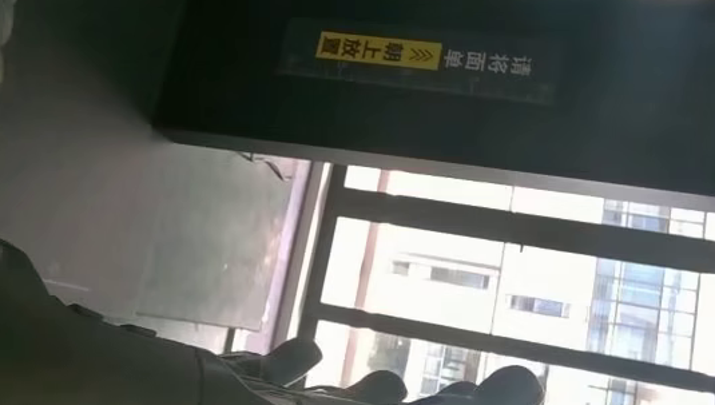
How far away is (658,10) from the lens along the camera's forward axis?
40.6cm

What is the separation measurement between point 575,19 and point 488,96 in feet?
0.28

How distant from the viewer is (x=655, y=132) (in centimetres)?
38.5

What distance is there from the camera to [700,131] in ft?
1.24

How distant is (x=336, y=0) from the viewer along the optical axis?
465mm

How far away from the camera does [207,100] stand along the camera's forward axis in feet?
1.53

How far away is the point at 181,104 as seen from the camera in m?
0.47

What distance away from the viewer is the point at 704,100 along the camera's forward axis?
1.256ft

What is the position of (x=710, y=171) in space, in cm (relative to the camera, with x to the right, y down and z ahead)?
(23.4, -2.0, 37.1)

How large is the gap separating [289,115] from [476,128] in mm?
143

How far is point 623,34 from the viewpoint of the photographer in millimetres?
407

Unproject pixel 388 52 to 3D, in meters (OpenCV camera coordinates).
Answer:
(0.024, -0.113, 0.444)

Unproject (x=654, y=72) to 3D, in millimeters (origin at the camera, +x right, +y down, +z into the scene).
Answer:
(207, -90, 395)

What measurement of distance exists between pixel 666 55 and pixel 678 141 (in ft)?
0.21

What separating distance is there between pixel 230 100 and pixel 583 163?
0.886ft

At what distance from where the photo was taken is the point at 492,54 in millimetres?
425
